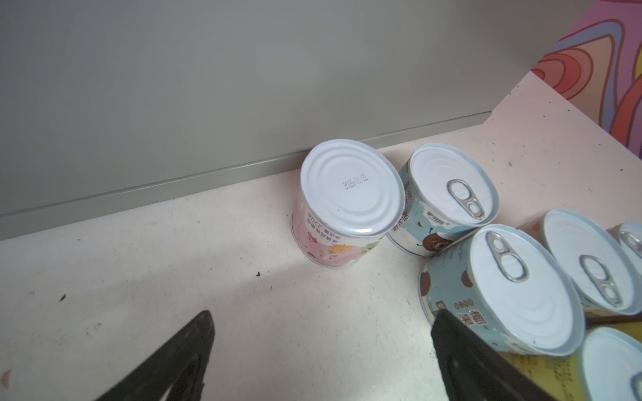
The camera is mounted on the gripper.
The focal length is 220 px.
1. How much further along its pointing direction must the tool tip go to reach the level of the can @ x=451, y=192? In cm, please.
About 9.2 cm
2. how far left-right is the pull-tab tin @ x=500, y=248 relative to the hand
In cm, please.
12.4 cm to the right
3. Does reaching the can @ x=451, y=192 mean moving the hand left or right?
Right
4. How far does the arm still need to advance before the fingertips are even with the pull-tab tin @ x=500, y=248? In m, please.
About 0.061 m
